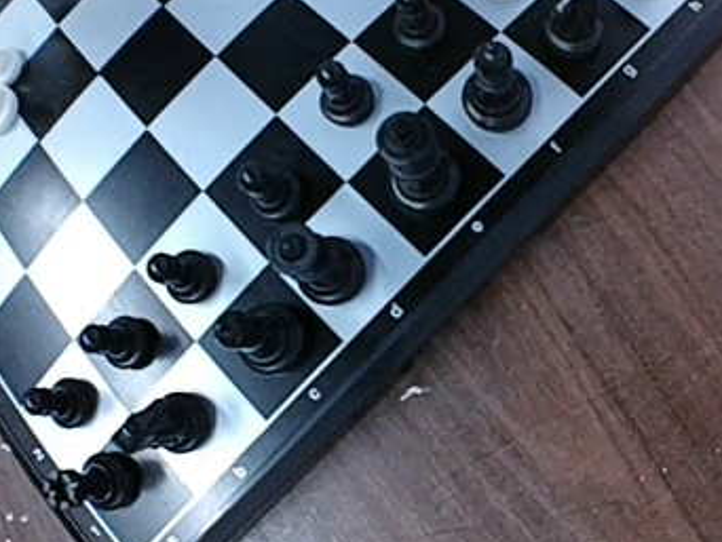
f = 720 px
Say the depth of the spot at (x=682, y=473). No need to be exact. That's 18cm.
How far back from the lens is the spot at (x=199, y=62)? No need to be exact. Roughly 22cm from the viewpoint.
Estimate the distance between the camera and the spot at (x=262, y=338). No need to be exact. 18cm or so.
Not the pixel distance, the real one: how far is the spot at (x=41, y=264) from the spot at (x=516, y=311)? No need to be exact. Looks like 15cm.
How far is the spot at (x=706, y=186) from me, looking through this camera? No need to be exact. Roughly 19cm.
